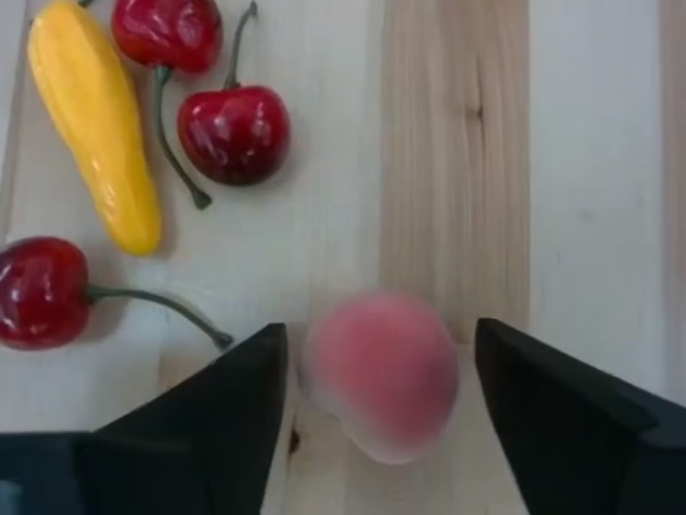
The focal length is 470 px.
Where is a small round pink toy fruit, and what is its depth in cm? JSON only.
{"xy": [381, 368], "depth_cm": 8.4}
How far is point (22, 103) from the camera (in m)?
0.118
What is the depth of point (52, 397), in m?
0.110
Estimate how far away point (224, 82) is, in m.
0.119
